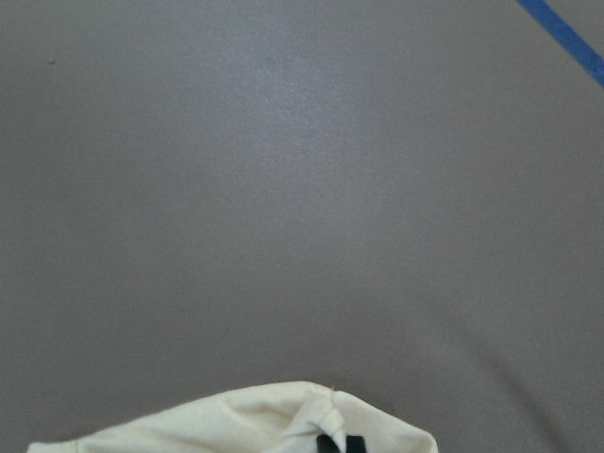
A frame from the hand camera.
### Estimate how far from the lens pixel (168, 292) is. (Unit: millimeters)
Roughly 202 millimeters from the viewpoint.

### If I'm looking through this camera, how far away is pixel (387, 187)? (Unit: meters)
I'd say 0.204 meters.

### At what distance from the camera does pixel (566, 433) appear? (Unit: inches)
6.9 inches from the camera.

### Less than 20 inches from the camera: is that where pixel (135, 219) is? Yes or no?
yes

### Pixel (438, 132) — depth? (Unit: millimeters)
I'd estimate 208 millimeters.

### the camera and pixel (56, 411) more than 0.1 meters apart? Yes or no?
yes

